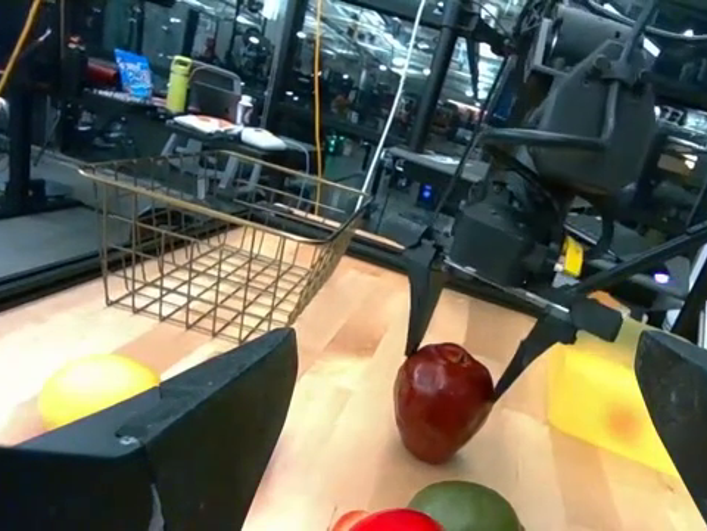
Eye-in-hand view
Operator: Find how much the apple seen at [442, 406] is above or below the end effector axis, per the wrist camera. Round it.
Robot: Down by 15 centimeters
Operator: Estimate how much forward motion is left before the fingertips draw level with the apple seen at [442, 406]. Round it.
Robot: Approximately 19 centimeters
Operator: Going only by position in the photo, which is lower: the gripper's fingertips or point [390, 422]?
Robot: Point [390, 422]
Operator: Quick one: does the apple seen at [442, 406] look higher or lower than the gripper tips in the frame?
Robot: Lower
